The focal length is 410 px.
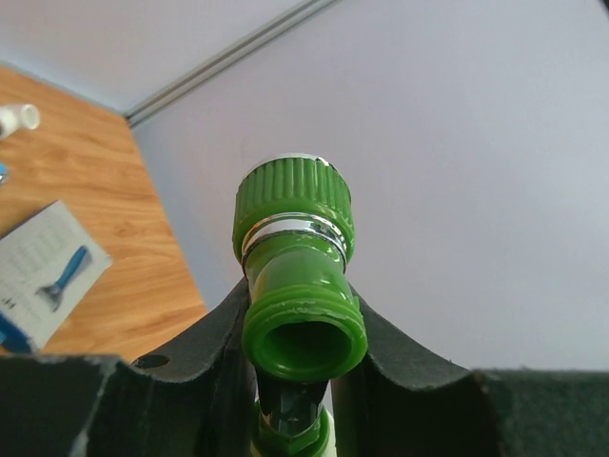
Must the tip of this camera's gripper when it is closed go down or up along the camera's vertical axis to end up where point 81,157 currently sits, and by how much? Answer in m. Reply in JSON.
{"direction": "up", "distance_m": 0.140}

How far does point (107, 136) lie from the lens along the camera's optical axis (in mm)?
802

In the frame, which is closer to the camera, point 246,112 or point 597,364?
point 597,364

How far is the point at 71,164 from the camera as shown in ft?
2.185

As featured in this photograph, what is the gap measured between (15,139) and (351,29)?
0.649m

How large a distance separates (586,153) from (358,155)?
0.416 m

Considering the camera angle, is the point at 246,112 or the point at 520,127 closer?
the point at 520,127

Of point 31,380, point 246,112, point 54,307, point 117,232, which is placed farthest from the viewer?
point 246,112

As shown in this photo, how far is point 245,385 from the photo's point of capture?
0.322ft

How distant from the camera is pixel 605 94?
2.453 ft

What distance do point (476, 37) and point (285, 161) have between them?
2.738 feet

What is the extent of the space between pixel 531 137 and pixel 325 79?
41.7 centimetres

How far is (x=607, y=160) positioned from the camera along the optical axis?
0.745 meters

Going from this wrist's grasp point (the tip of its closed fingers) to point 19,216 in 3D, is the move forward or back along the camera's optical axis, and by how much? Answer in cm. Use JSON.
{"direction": "forward", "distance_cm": 36.9}

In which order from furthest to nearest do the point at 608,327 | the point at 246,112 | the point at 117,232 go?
the point at 246,112, the point at 608,327, the point at 117,232

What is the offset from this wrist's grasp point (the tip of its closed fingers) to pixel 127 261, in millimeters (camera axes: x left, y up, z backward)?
(293, -36, -530)

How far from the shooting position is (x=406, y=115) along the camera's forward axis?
827 mm

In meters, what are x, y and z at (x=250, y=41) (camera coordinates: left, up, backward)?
(0.117, 0.403, -0.884)

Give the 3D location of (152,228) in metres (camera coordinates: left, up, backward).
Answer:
(0.298, -0.001, -0.802)

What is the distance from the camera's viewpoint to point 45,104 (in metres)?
0.672

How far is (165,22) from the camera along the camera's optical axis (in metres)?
0.734

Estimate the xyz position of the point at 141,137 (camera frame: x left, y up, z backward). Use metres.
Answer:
(0.385, 0.214, -0.961)

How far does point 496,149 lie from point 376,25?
0.348 metres

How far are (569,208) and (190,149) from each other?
779 millimetres

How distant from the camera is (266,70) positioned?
89.5 centimetres

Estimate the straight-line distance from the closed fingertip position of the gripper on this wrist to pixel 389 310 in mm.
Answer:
714

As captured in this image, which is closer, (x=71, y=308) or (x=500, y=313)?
(x=71, y=308)
